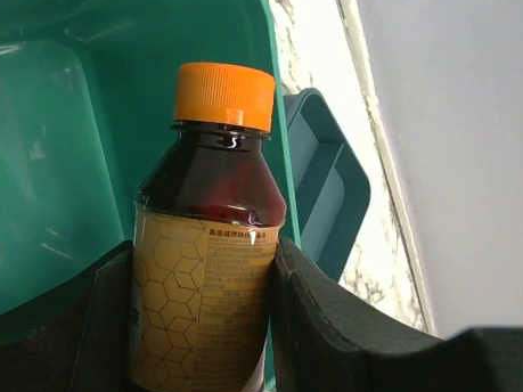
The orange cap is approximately 0.6 inches in width.
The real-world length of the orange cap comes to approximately 1.0 inches.
